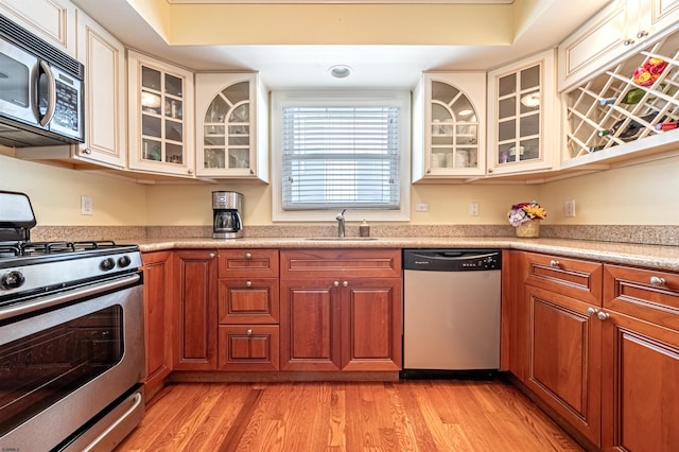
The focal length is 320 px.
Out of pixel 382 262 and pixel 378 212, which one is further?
pixel 378 212

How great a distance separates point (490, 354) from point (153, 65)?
2823 mm

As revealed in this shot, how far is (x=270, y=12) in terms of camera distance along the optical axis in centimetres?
191

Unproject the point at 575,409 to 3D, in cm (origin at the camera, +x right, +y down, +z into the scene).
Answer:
(105, 82, 141)

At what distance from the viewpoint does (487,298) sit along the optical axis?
1953 millimetres

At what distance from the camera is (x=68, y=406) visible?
116 centimetres

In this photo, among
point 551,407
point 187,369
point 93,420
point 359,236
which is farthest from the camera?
point 359,236

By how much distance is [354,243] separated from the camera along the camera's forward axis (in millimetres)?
1957

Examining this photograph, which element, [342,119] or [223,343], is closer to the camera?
[223,343]

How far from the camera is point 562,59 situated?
6.32ft

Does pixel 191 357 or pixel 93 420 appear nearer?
pixel 93 420

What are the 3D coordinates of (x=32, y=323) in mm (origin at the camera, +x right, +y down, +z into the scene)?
(-1007, 318, 1034)

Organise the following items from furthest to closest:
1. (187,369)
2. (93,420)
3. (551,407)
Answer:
(187,369)
(551,407)
(93,420)

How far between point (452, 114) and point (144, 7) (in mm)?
1975

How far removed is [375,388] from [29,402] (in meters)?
1.59

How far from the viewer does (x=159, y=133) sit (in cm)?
209

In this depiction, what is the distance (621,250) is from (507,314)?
0.77m

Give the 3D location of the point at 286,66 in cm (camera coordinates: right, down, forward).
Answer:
(-36, -110, 217)

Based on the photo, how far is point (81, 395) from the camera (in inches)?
47.6

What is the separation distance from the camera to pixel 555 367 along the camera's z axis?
1.55 meters

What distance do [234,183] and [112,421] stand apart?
5.44ft

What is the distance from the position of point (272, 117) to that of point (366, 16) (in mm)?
1050

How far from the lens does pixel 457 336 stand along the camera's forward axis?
6.44 feet
